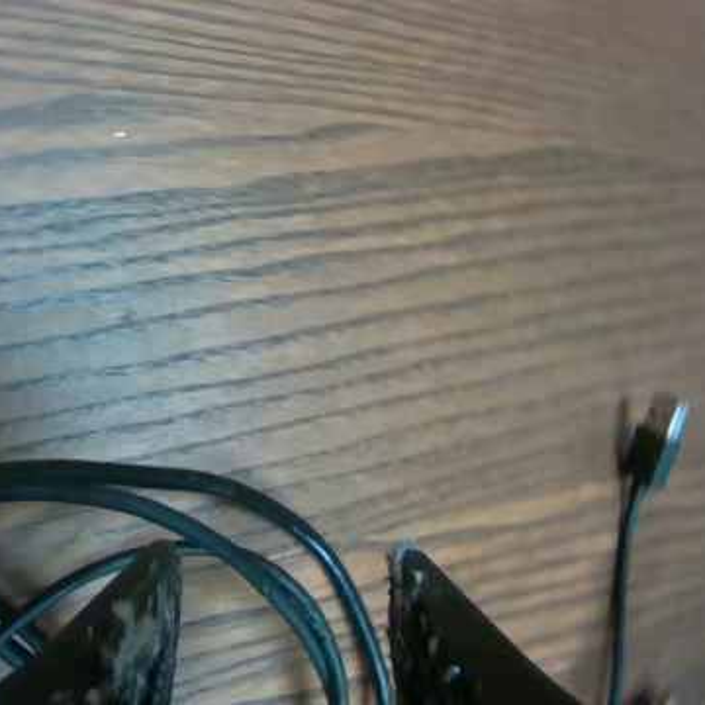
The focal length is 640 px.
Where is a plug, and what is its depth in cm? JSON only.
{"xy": [649, 461], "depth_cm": 21.4}
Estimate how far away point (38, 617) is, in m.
0.136
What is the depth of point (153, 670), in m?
0.078
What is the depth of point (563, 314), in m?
0.218
